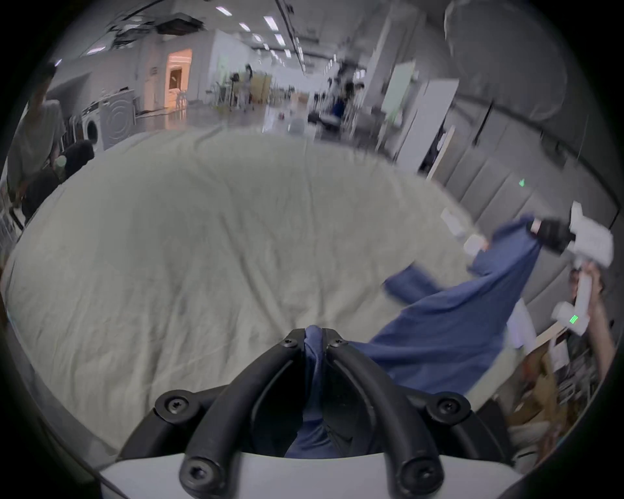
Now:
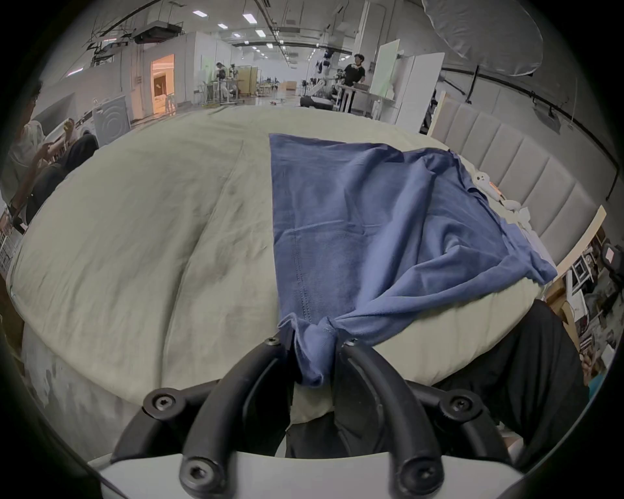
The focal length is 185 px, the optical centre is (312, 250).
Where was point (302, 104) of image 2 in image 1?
[310, 120]
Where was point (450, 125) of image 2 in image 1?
[452, 170]
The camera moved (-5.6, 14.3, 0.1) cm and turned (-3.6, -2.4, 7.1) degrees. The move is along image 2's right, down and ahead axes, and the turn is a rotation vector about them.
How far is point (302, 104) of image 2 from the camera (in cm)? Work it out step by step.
Match in image 1: (310, 120)
Lens distortion: too large to triangulate
Depth ~ 305.3 cm
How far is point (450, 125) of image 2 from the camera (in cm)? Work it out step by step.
Match in image 1: (452, 170)
Lens distortion: too large to triangulate
Depth ~ 75.1 cm
